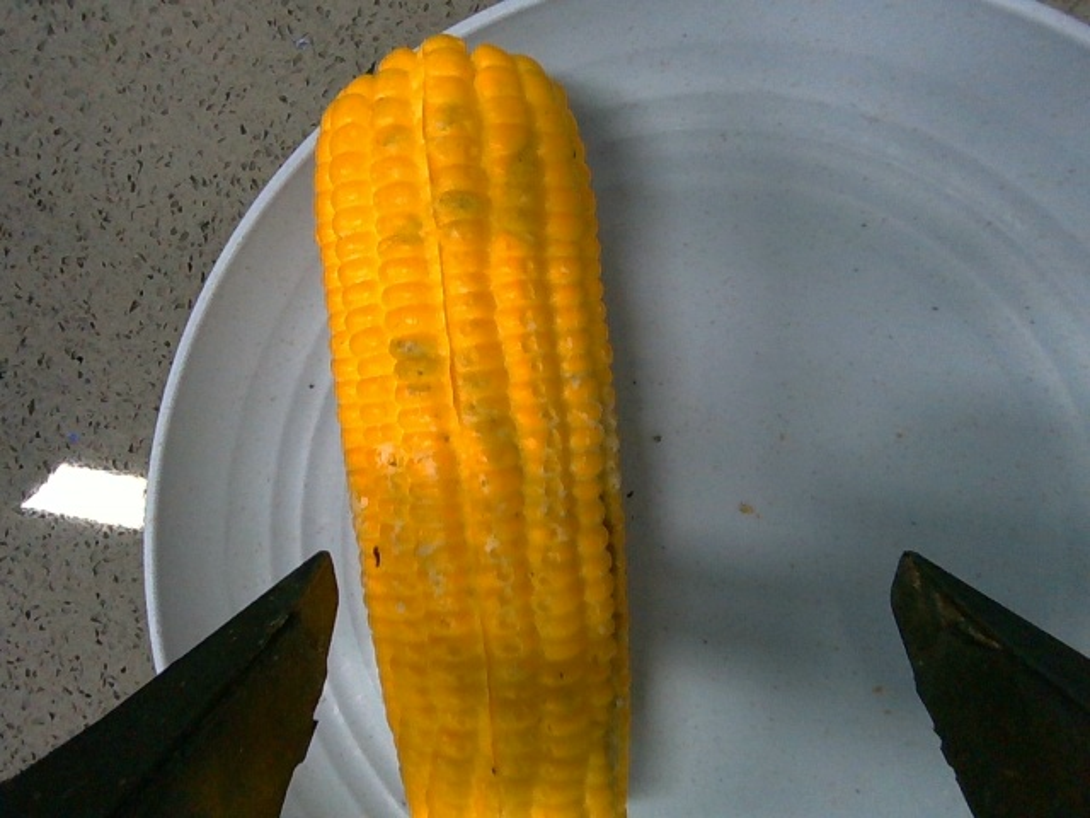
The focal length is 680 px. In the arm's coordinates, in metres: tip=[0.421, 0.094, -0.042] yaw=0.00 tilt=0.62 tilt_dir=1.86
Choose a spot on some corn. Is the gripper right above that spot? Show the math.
Corn: at (469, 428)
Where the gripper would land: (604, 562)
Gap right in the picture ~ -0.020 m
Gap up in the picture ~ 0.020 m
Picture right, in the arm's axes = (cos(yaw), sin(yaw)) = (cos(0.00), sin(0.00)) = (1.000, 0.000)
Picture up, in the arm's axes = (-sin(yaw), cos(yaw)) = (0.000, 1.000)
Move = gap right * picture right + gap up * picture up = -0.020 * (1.000, 0.000) + 0.020 * (0.000, 1.000) = (-0.020, 0.020) m
New position = tip + move = (0.421, 0.094) + (-0.020, 0.020) = (0.401, 0.114) m
Distance to move = sqrt((-0.020)**2 + 0.020**2) = 0.028 m
Lined up (within 0.02 m)? 0.028 >= 0.02, so no
